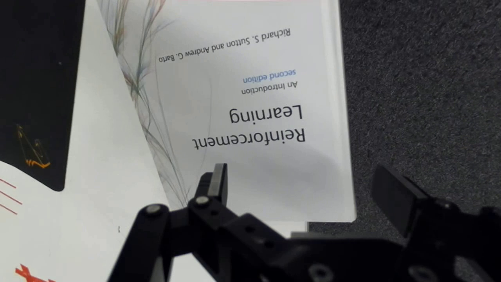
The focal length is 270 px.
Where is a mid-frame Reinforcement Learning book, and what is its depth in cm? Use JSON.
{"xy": [250, 98], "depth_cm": 21.1}
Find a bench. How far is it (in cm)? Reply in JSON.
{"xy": [90, 231], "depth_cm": 40.8}
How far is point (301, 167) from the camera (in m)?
0.221
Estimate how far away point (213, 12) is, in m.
0.194
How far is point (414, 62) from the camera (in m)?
0.845
